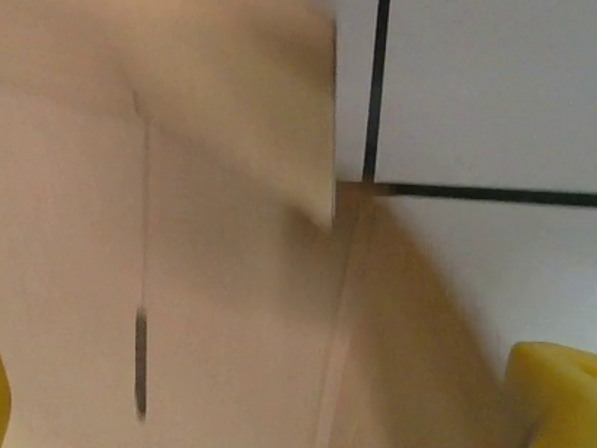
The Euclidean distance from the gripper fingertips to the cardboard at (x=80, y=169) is 124 millimeters.
